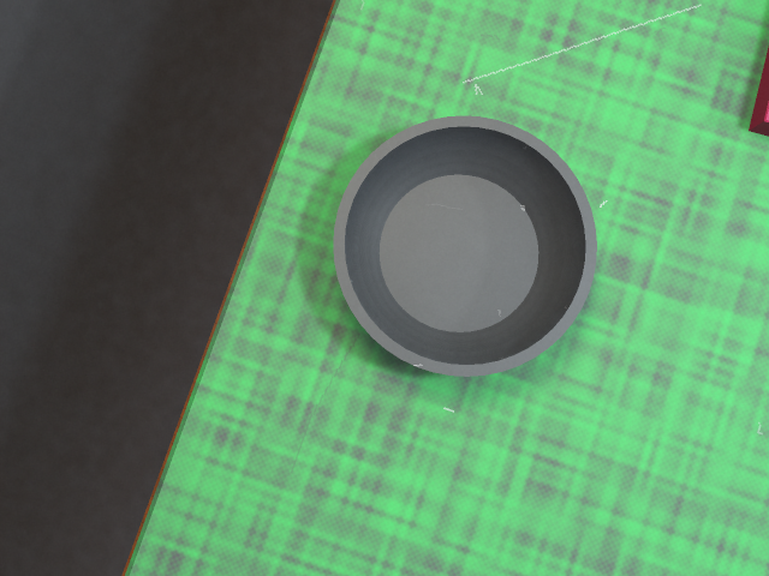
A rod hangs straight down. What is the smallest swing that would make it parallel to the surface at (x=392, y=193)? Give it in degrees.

43°

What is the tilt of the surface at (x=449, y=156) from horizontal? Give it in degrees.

51°

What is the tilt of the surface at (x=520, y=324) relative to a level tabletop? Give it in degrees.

50°

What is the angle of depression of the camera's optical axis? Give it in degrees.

84°

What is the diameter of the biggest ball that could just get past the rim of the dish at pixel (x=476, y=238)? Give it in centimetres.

8.2 cm

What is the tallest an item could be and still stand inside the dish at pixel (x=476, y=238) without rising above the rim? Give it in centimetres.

2.1 cm

